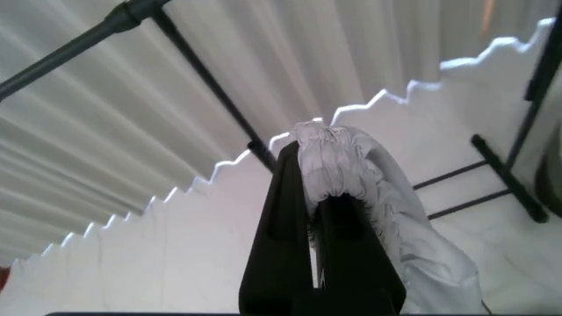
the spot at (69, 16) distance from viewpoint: 1.0 m
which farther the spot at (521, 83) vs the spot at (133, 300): the spot at (133, 300)
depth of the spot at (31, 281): 2.0 m
